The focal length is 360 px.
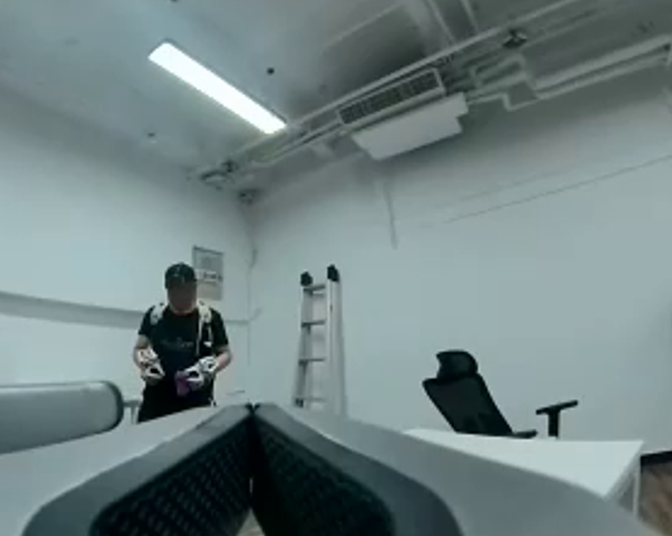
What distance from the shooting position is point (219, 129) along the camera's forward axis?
328.7 cm

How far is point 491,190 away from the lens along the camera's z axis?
9.739 feet

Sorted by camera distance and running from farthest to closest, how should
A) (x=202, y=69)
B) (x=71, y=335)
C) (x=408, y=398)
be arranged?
(x=408, y=398), (x=71, y=335), (x=202, y=69)

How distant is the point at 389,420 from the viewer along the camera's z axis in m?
3.07

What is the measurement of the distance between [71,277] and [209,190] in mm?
1825

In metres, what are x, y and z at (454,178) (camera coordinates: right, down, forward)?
(1.051, -0.760, 3.140)

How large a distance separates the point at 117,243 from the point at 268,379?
203.4 cm

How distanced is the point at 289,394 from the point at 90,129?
315.3 centimetres

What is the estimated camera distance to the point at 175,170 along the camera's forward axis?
340.6 centimetres

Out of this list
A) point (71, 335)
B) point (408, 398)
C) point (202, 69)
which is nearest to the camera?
point (202, 69)

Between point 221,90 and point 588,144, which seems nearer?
point 221,90

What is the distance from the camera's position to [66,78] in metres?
2.19

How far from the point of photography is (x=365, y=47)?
265.3 cm

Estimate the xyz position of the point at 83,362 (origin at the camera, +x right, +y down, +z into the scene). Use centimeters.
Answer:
(-192.1, 79.7, 239.9)

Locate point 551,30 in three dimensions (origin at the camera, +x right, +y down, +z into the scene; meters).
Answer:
(1.658, -1.653, 2.247)

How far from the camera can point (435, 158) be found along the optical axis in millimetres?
3255

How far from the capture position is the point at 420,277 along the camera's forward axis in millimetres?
3166

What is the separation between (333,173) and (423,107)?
4.412 ft

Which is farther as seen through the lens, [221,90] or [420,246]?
[420,246]

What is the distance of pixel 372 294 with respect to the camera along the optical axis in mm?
3359

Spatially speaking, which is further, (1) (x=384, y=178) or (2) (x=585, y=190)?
(1) (x=384, y=178)

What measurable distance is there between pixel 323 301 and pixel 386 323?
0.64 metres

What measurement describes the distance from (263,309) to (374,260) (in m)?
1.37
